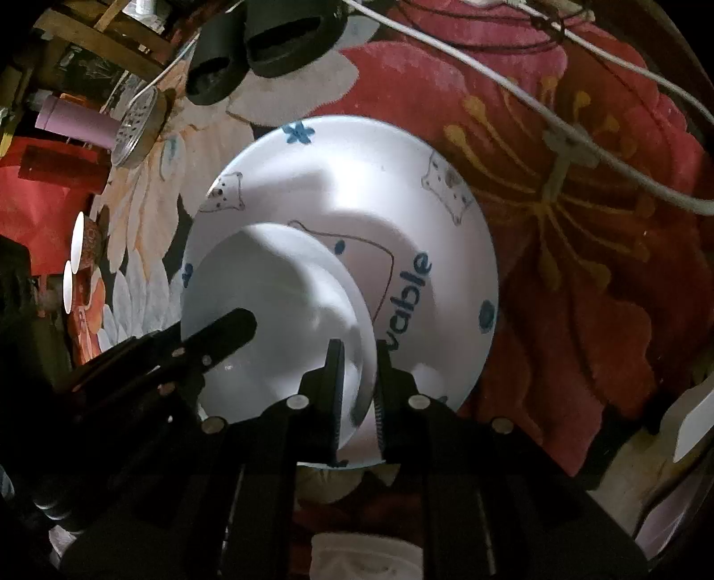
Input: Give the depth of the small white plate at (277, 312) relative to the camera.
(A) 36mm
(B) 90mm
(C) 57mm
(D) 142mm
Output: D
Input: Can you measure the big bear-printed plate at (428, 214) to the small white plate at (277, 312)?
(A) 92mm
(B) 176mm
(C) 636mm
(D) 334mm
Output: A
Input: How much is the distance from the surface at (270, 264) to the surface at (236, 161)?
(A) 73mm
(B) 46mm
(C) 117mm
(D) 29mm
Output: A
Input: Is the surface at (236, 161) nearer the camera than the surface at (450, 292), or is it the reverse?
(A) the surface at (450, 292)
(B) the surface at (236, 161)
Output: A
